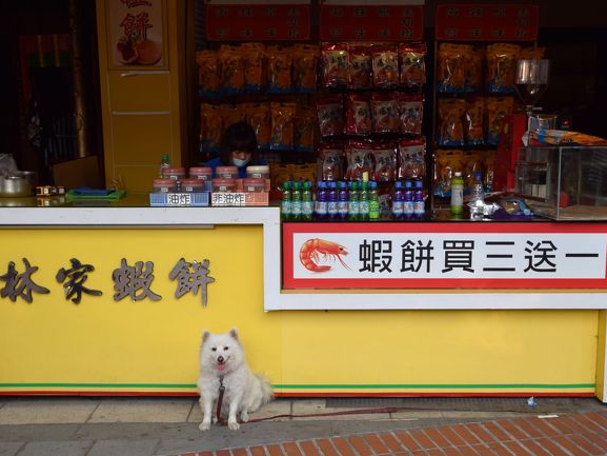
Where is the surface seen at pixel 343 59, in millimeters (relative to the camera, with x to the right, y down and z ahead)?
(376, -1585, 6183)

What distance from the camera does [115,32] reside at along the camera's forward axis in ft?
20.4

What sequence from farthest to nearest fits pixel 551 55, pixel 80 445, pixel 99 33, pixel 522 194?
pixel 551 55
pixel 99 33
pixel 522 194
pixel 80 445

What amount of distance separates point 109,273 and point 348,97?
326 cm

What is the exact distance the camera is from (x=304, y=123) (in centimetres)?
646

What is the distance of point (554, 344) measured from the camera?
4.03 metres

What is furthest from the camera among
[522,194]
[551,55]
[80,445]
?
[551,55]

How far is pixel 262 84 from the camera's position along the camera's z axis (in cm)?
637

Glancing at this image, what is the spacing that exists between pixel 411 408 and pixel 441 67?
3.55 meters

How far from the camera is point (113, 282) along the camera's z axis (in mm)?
3985

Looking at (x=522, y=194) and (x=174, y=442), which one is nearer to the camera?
(x=174, y=442)

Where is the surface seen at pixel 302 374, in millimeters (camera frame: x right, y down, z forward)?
(-7, 904, 4055)

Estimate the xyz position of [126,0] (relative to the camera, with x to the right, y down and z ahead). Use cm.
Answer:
(-167, -215, 618)

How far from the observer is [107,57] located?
6.28 meters

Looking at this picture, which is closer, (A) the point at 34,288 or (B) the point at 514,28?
(A) the point at 34,288

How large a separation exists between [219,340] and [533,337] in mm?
1909

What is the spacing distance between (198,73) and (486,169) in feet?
9.78

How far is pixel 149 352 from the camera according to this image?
405 centimetres

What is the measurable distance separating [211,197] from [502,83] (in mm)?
3635

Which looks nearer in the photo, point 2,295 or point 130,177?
point 2,295

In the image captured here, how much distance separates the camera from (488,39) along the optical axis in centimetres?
633

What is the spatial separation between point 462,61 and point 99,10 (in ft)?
11.5

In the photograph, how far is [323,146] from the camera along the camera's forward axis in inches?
253
